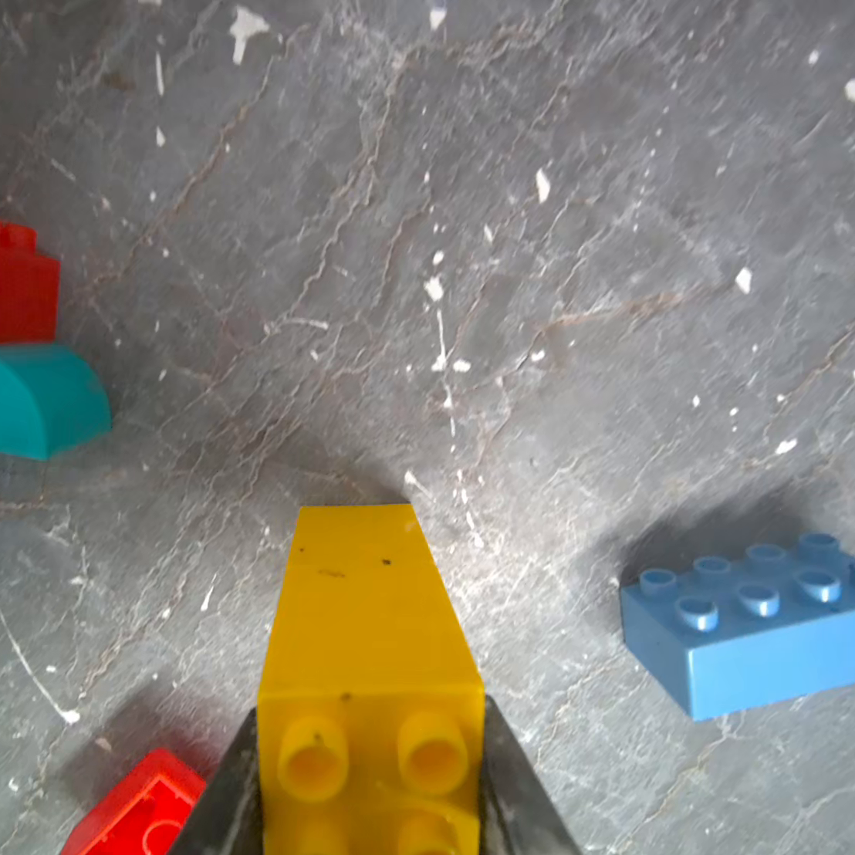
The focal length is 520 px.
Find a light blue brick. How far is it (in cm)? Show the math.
Pixel: (776, 625)
Opposite edges: (762, 545), (797, 696)
Size in pixels = √((797 - 762)² + (696 - 545)²) = 155 px
True size ≈ 3.7 cm
Distance from the camera = focal length × true size / size in pixels = 520 × 3.7 / 155 = 12.4 cm
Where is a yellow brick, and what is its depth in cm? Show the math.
Pixel: (370, 686)
Opposite edges: (258, 709), (484, 702)
Size in pixels = √((484 - 258)² + (709 - 702)²) = 226 px
True size ≈ 2.8 cm
Distance from the camera = focal length × true size / size in pixels = 520 × 2.8 / 226 = 6.4 cm
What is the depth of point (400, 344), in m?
0.129
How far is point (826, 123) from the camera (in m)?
0.125
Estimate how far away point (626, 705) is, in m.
0.154
